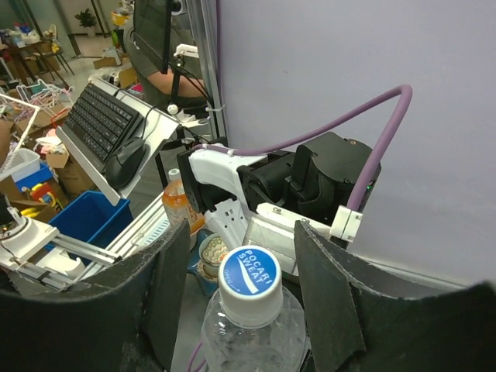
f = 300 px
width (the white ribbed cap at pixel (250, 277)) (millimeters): 28
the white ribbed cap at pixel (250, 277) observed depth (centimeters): 13.8
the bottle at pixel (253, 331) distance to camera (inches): 6.0
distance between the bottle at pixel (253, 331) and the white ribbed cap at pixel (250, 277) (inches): 1.4
